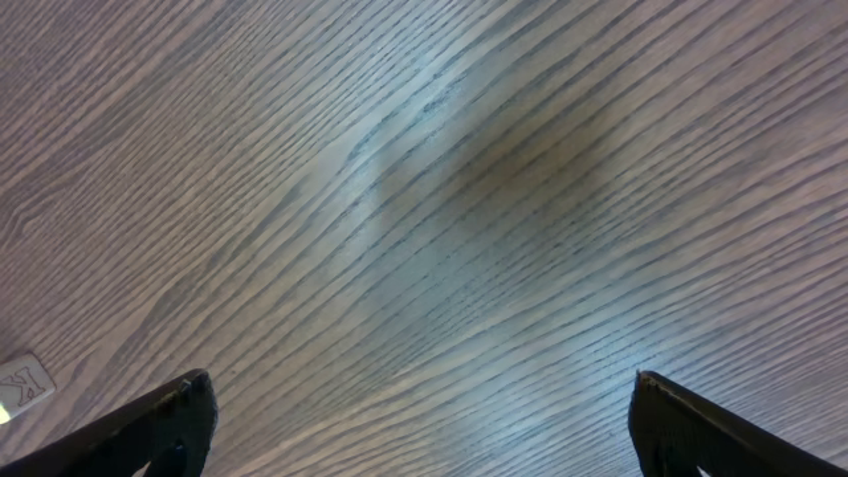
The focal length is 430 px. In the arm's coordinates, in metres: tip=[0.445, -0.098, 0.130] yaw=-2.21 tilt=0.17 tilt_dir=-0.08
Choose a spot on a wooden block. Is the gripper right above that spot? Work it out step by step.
Wooden block: at (28, 386)
Going straight down, the gripper lands at: (445, 232)
Offset right in the image ≈ -0.263 m
Offset up in the image ≈ -0.109 m
Image right, in the arm's axes = (cos(yaw), sin(yaw)) = (cos(-2.21), sin(-2.21)) = (-0.597, -0.803)
Image up, in the arm's axes = (-sin(yaw), cos(yaw)) = (0.803, -0.597)
Move = offset right * image right + offset up * image up = -0.263 * (-0.597, -0.803) + (-0.109) * (0.803, -0.597) = (0.069, 0.276) m
Goal = tip + move = (0.445, -0.098) + (0.069, 0.276) = (0.514, 0.178) m
Distance to move = sqrt(0.069^2 + 0.276^2) = 0.284 m
Lined up (within 0.02 m)? 0.284 >= 0.02, so no
